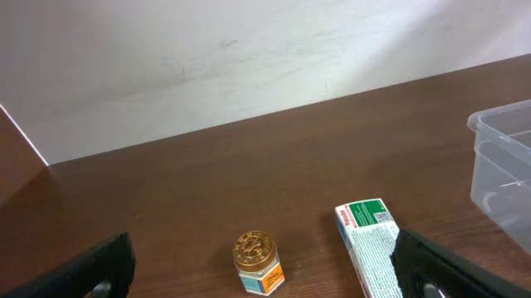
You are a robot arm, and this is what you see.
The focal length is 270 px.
Verify: TCP axis passes within 5 centimeters of the gold lid at (255,247). Format: JSON

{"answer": false}

Tell me the sideways distance I'd have to cover to line up with the box at (369,230). (Unit: centimetres) Format: JSON Count left as positive.

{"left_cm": -10}

what's the forward distance to the gold lid at (255,247) from the fingertips along the approach axis
(Unit: centimetres) Format: JSON

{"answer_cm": 11}

